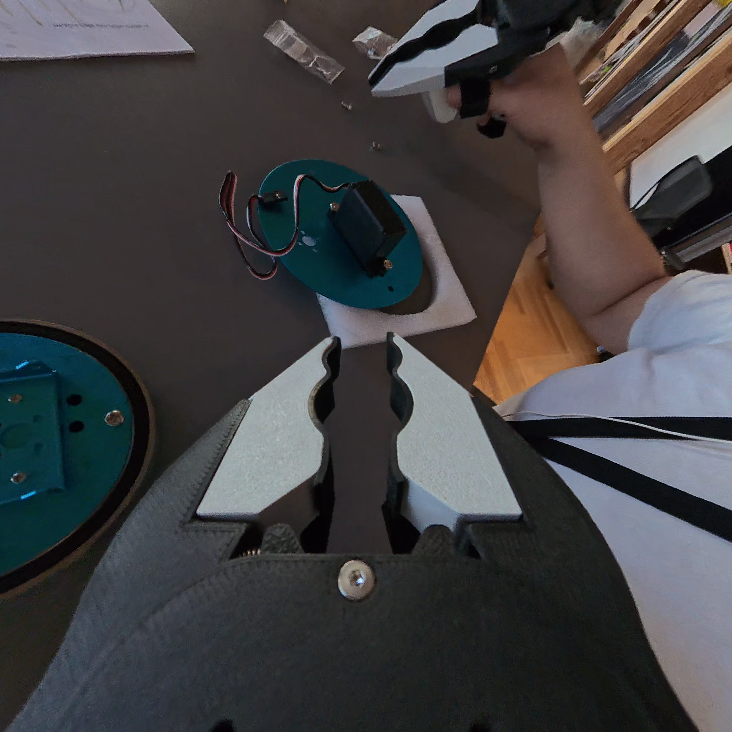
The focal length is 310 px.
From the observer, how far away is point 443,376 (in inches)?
4.09

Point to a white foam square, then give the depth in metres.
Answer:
(400,320), 0.215 metres

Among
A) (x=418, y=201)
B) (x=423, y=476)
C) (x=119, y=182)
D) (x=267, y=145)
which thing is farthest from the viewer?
(x=418, y=201)

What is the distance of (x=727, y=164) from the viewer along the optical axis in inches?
133.14

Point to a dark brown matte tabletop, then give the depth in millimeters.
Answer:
(130, 190), 169 millimeters

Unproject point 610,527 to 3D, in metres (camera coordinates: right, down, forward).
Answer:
(0.163, 0.107, 0.204)

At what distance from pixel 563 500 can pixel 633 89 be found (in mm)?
6553

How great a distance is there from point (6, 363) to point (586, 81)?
7.243 meters

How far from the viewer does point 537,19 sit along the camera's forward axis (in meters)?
0.221

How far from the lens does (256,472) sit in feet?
0.238

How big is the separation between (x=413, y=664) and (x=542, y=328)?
107.18 inches

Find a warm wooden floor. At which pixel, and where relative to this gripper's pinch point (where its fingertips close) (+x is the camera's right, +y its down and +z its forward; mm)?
(527, 341), offset (1177, -168, 2090)

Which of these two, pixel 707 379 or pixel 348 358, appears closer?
pixel 348 358

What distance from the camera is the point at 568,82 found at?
28.1 centimetres

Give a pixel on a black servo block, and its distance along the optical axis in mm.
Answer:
[368, 225], 182 mm

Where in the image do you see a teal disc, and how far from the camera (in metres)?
(336, 241), 0.198 metres

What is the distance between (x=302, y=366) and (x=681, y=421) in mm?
277

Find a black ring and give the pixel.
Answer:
(67,443)

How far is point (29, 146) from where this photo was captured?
15.5 centimetres

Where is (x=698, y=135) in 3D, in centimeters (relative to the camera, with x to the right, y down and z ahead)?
(401.6, -278.6, 371.2)

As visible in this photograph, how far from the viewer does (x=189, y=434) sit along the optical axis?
0.462ft

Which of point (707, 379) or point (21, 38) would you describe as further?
point (707, 379)

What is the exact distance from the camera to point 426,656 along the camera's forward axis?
42 millimetres
